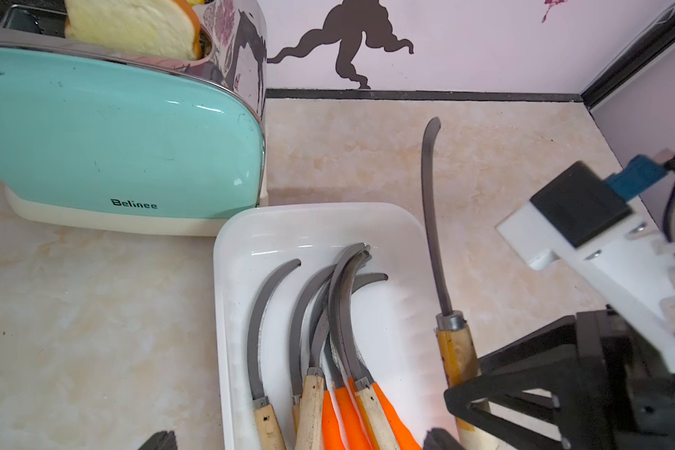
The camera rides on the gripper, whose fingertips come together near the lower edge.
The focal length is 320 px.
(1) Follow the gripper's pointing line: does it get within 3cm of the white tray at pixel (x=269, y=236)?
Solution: no
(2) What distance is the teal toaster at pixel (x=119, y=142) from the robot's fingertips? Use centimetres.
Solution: 25.4cm
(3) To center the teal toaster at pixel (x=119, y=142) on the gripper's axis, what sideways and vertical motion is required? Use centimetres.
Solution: left by 13.9cm, up by 5.7cm
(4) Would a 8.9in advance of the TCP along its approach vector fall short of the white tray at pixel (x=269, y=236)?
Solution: yes
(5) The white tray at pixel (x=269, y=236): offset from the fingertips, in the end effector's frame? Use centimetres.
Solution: left by 3.1cm, down by 5.0cm, forward by 28.8cm
